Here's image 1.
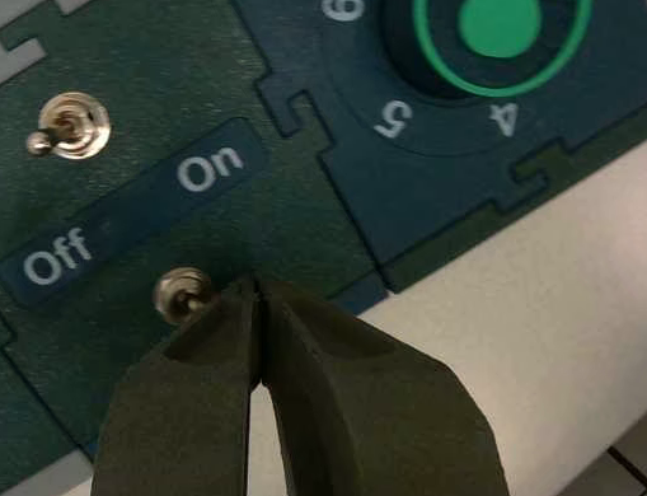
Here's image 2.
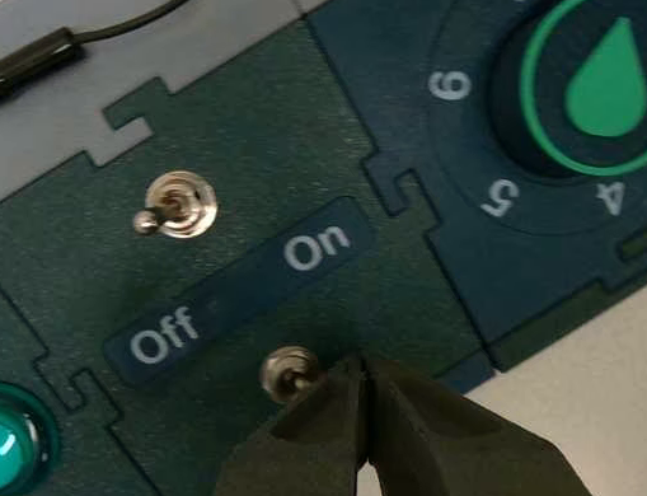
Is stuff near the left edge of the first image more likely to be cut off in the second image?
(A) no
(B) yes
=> (A)
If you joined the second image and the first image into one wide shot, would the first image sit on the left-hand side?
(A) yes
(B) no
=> (B)
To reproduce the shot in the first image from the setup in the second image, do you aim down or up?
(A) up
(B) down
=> (B)
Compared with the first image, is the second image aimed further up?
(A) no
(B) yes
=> (B)
